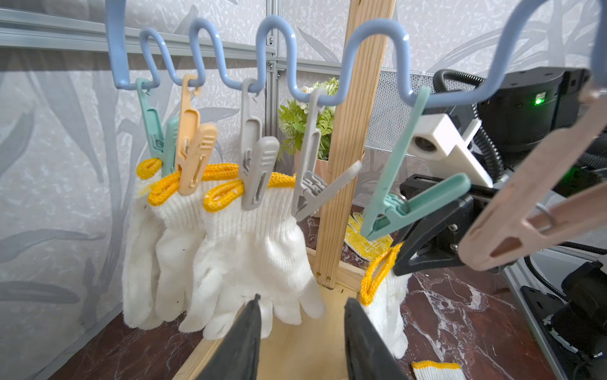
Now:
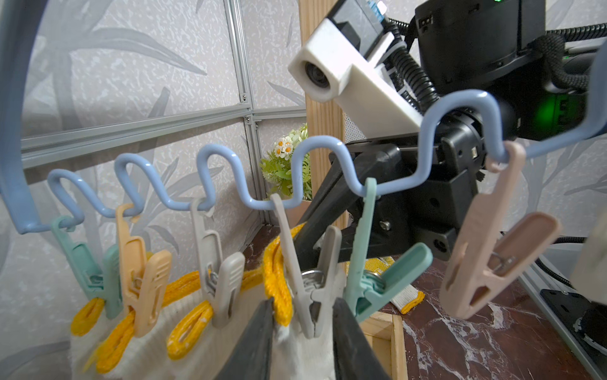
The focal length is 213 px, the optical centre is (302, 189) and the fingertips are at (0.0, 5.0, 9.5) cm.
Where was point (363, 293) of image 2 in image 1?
[385, 210]
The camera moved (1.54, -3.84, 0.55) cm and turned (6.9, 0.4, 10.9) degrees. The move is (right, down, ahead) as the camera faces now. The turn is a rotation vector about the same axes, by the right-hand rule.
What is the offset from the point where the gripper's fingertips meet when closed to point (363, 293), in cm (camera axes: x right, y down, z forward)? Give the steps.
In image 1: (385, 210)
Lens distortion: small
Without the rotation = (385, 210) rotated by (-6.9, -0.4, -10.9) degrees = (389, 220)
Disparity in y = 220 - 293 = -73 px
Pixels from centre = 220 - 189 = 31 px
Depth = (focal length * move down - pixels from centre * move ahead) / disparity = (213 * (-3.84) - 31 * 0.55) / (-73) = (-817.92 - 17.05) / (-73) = -834.97 / (-73) = 11.4 cm
Right of the camera: about 3.3 cm
Down from the camera: about 5.2 cm
Offset = (right, down, depth) - fingertips = (3.3, 5.2, 11.4) - (0.0, 5.0, 9.5) = (3.3, 0.2, 1.9) cm
Would the fingertips close on that exact spot? no
